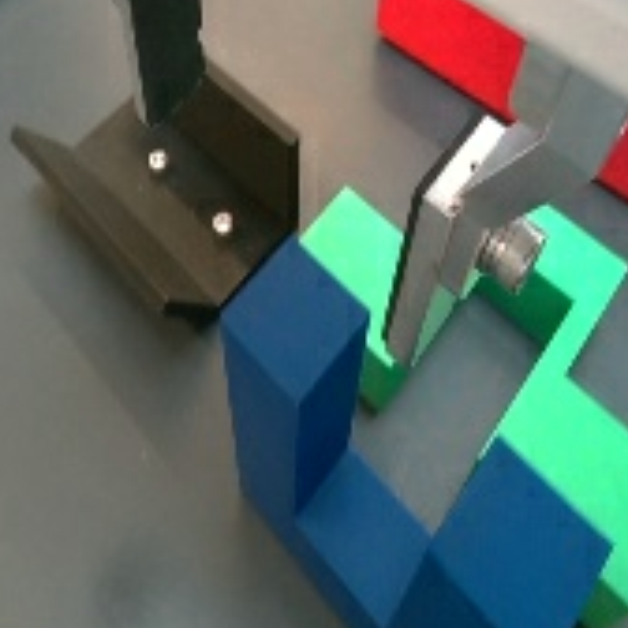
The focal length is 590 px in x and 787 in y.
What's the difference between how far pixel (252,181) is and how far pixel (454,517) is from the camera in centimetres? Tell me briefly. 15.9 centimeters more distance.
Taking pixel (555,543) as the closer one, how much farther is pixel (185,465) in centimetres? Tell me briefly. Around 10.8 centimeters deeper.
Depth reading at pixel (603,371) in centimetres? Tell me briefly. About 27.6 centimeters.
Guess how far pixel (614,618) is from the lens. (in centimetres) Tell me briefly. 21.3 centimeters, roughly.
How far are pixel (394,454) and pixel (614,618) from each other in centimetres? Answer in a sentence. I'd say 8.8 centimeters.
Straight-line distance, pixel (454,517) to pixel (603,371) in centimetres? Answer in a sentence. They're about 16.8 centimeters apart.
